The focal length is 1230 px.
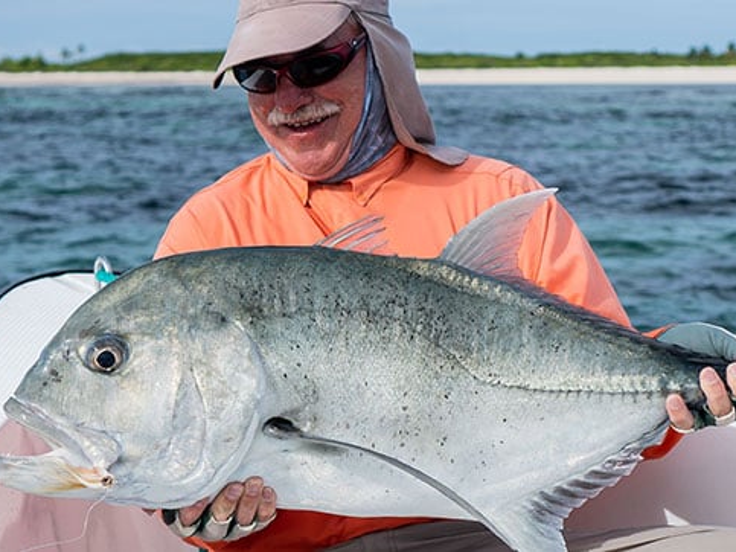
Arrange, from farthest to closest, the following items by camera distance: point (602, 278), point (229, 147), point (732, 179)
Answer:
1. point (229, 147)
2. point (732, 179)
3. point (602, 278)

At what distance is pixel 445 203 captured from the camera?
333 centimetres

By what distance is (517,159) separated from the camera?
2029 cm

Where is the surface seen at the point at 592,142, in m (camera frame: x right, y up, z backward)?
(4.36, 2.59, -23.81)

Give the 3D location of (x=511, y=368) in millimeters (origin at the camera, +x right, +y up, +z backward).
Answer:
(276, -178, -2363)

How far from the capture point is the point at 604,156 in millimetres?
20801

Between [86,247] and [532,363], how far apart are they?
33.7ft

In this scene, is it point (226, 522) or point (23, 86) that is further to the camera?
point (23, 86)

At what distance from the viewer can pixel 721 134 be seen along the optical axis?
84.5ft

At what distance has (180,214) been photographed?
332cm

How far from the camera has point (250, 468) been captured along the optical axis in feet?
7.56

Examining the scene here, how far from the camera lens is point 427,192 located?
336cm

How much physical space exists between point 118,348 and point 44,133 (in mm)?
27026

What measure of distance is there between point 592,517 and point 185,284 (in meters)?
1.93

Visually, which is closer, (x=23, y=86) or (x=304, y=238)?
(x=304, y=238)

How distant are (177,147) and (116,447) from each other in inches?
870

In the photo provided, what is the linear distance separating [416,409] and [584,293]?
0.93 m

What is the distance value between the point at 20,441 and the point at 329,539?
104 centimetres

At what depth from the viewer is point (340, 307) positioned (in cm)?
231

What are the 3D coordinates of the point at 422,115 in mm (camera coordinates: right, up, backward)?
(154, 451, -3450)

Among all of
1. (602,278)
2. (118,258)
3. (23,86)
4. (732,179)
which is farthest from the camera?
(23,86)

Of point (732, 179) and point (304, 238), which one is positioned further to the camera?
point (732, 179)

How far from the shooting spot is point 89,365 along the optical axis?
2.24m
